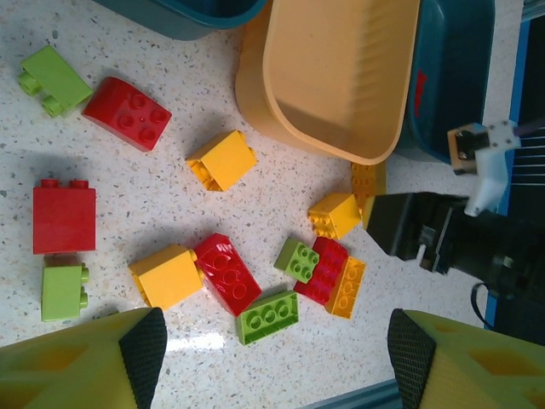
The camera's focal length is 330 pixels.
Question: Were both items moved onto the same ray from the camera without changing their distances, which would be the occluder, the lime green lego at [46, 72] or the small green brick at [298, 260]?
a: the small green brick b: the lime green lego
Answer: b

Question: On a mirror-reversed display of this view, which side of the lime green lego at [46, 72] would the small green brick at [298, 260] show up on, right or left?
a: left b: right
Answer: a

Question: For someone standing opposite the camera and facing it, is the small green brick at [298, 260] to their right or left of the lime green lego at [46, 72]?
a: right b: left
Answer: b

